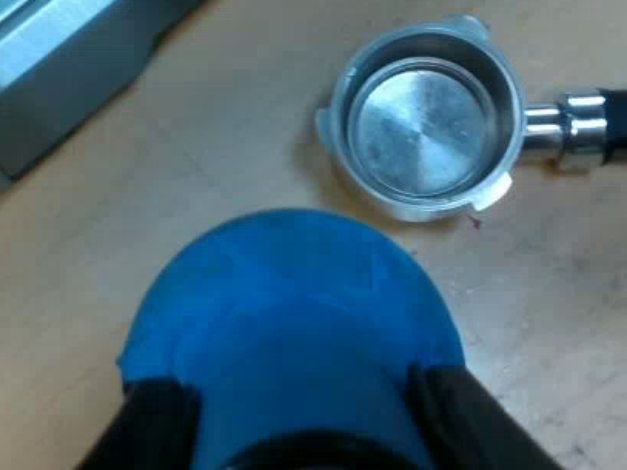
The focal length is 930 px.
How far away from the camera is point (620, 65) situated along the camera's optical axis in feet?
1.12

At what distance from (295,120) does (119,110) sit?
62mm

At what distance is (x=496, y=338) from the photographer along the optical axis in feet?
1.04

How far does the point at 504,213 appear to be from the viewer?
326 millimetres

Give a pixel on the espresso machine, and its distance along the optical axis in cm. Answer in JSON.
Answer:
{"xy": [26, 2], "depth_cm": 27.1}

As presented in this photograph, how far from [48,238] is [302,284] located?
0.21 meters

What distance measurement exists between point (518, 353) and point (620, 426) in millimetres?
40

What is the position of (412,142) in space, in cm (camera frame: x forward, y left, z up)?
(30.8, -3.2, 3.0)

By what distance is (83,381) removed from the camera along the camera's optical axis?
0.30m

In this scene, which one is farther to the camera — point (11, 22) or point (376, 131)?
point (376, 131)

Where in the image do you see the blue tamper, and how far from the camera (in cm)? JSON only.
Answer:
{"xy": [288, 302], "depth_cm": 12.3}

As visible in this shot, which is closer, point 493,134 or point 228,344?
point 228,344

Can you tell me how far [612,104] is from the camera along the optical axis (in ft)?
1.02

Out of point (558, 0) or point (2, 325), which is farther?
point (558, 0)

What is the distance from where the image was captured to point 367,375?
0.331 feet

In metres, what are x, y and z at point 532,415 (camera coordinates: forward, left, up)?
(0.312, -0.072, -0.059)

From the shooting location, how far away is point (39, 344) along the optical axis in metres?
0.30

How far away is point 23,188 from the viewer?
31.6cm

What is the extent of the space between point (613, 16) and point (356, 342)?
27.0 cm
